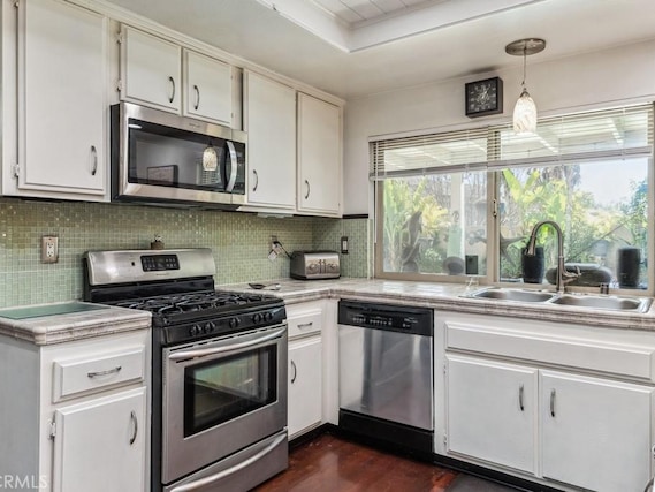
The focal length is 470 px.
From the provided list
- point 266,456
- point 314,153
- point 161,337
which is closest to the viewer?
point 161,337

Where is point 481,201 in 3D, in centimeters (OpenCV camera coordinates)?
(101, -29, 309)

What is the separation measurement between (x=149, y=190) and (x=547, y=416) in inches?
83.3

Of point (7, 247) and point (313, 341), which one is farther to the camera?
point (313, 341)

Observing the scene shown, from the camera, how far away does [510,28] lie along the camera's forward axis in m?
2.32

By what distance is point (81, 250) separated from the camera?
2.24 m

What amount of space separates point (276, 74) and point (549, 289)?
2110mm

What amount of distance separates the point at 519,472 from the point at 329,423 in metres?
1.11

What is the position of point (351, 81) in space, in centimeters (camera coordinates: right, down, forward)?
(16, -110, 314)

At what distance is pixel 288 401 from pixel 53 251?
1403 mm

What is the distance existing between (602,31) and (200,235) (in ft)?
7.93

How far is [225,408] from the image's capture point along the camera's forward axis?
7.11ft

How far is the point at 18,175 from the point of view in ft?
5.86

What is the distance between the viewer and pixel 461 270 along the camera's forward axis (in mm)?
3178

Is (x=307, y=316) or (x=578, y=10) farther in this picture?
(x=307, y=316)

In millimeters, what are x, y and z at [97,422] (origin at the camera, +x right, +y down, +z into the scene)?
(-857, 655, 1739)

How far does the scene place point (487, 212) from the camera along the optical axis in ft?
10.0

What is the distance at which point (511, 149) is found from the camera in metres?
2.92

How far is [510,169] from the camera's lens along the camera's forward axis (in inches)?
117

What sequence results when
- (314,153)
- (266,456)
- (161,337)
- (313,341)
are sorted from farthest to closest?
(314,153) → (313,341) → (266,456) → (161,337)

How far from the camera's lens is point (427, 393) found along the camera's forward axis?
256 cm

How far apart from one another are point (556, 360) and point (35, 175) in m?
2.36

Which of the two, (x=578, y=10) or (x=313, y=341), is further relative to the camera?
(x=313, y=341)
